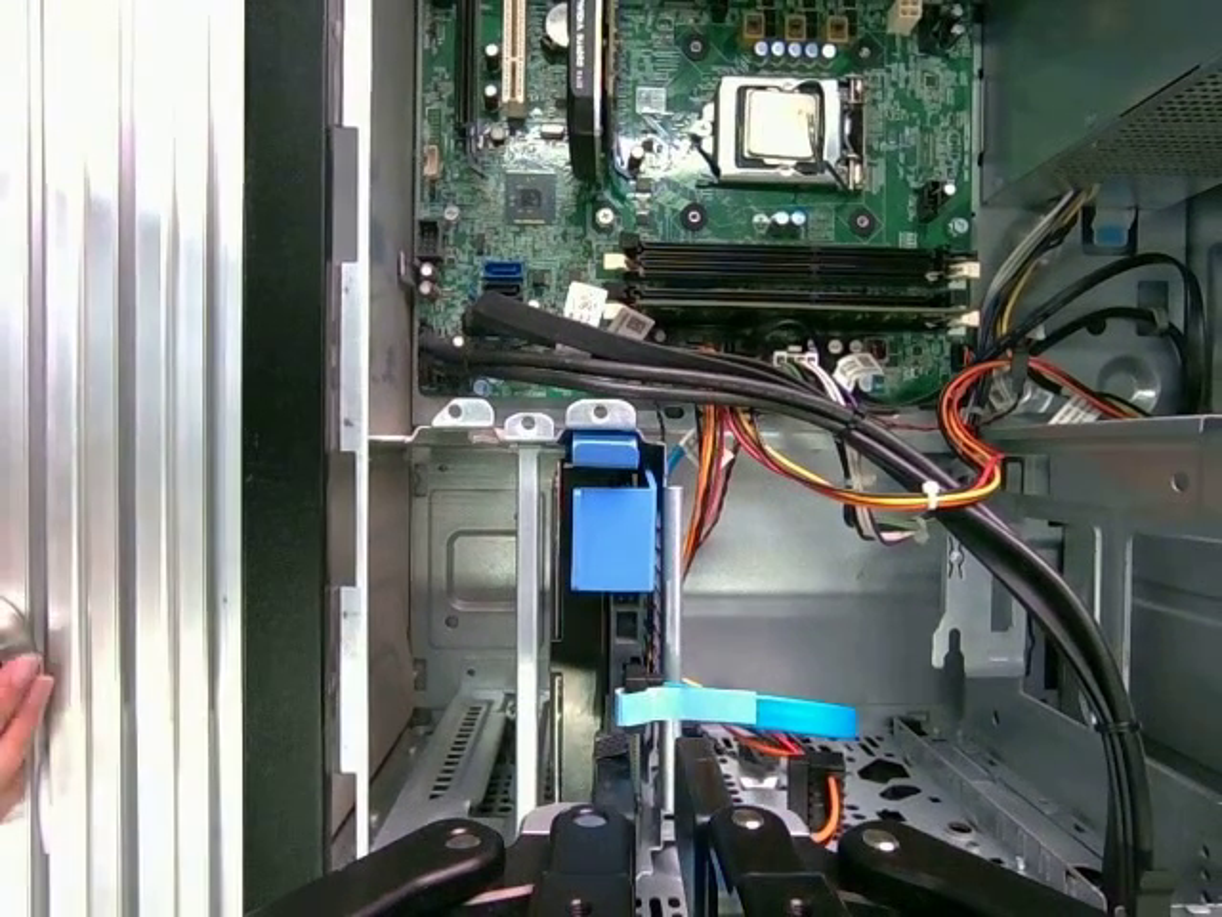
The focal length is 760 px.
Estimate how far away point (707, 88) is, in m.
0.330
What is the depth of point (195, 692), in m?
0.343
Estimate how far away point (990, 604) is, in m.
0.293
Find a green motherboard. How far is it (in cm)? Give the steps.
Position in the image: (503, 195)
Edge pixels: (417, 167), (972, 167)
Size in the image = 972 - 417 = 555 px
Actual size ~ 24.6 cm
Depth = focal length * actual size / size in the image = 760 * 24.6 / 555 = 33.7 cm
